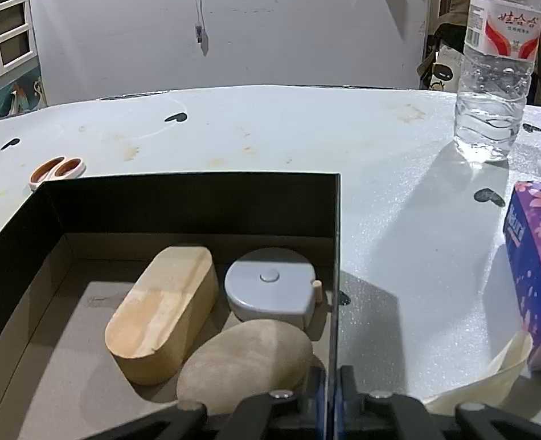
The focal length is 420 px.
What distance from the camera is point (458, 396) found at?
15.6 cm

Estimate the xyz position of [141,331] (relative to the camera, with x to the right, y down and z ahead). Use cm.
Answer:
(-6.7, 5.5, 20.4)

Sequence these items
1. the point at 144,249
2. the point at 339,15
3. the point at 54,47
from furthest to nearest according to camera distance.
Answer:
the point at 54,47
the point at 339,15
the point at 144,249

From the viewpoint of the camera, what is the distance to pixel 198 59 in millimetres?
1100

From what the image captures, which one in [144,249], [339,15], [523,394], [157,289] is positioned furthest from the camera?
[339,15]

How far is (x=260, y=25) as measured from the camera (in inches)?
40.37

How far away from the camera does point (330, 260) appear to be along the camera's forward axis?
0.255m

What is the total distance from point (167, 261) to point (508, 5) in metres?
0.327

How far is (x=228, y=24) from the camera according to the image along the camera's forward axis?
40.68 inches

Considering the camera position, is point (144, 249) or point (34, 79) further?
point (34, 79)

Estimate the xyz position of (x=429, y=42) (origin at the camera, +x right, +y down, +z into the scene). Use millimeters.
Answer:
(394, -474, 980)

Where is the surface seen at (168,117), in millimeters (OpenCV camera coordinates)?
(-126, -126, 496)

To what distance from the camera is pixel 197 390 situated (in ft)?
0.565

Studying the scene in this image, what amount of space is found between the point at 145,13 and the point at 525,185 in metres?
1.096

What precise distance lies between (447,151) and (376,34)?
74.9 cm

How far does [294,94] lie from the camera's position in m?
0.515

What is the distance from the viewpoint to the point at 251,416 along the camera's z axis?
0.079m

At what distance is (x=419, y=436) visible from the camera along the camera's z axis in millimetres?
65

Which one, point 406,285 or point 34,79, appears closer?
point 406,285

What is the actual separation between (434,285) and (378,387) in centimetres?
8.3

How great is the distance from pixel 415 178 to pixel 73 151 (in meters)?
0.371

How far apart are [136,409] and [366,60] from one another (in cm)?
104.4
